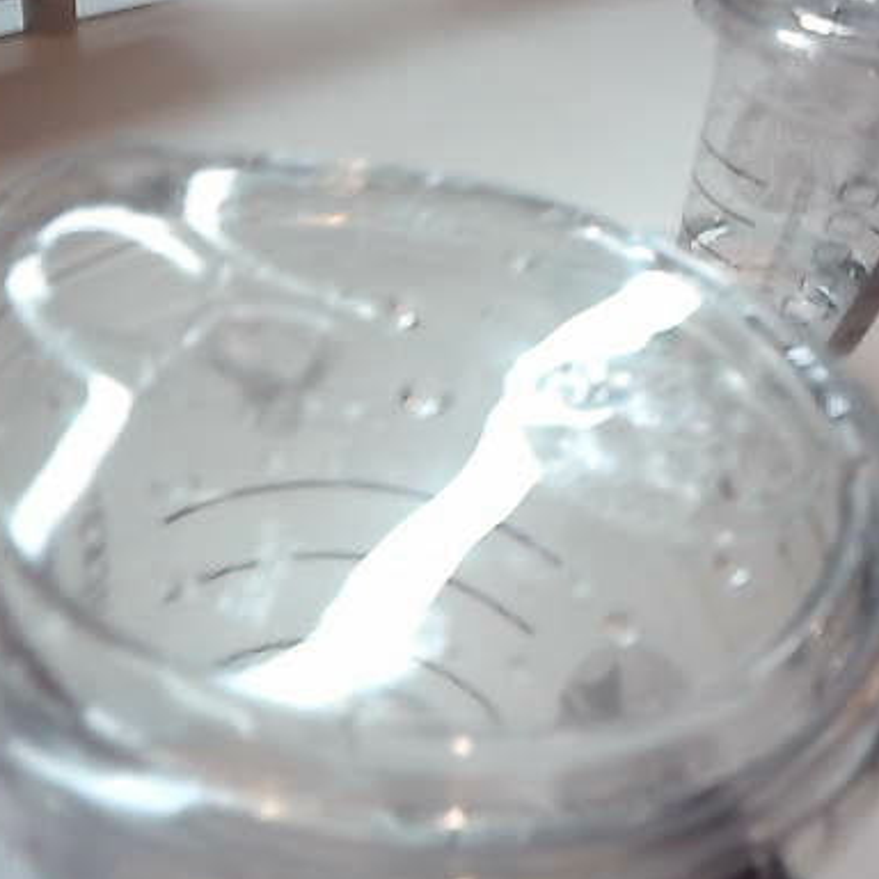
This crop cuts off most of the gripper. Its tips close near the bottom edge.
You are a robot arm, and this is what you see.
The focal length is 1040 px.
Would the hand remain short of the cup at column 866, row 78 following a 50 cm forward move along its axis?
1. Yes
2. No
2.
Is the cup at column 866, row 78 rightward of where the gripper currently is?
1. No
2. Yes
2.
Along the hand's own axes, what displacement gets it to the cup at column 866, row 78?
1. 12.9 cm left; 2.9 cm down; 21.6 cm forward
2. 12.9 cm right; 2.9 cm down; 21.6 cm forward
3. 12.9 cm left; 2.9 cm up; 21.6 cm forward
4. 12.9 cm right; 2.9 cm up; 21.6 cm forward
4.
